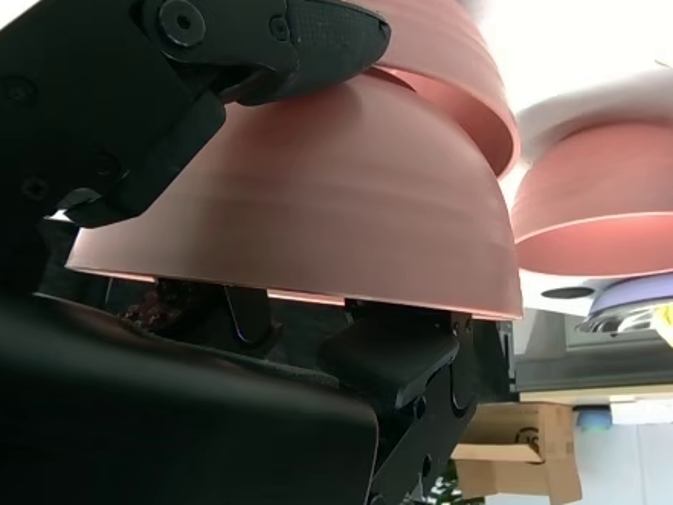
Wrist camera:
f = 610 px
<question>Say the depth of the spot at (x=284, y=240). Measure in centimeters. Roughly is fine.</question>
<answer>about 11 centimeters</answer>
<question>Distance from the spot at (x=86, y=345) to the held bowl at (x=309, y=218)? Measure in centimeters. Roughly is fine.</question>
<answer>about 5 centimeters</answer>
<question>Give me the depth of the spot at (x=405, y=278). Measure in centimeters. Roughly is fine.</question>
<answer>about 11 centimeters</answer>
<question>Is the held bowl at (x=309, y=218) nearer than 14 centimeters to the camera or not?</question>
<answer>yes</answer>
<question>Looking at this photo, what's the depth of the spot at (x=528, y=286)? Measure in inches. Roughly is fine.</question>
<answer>about 24 inches</answer>
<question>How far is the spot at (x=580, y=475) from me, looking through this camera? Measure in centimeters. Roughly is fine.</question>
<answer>about 198 centimeters</answer>
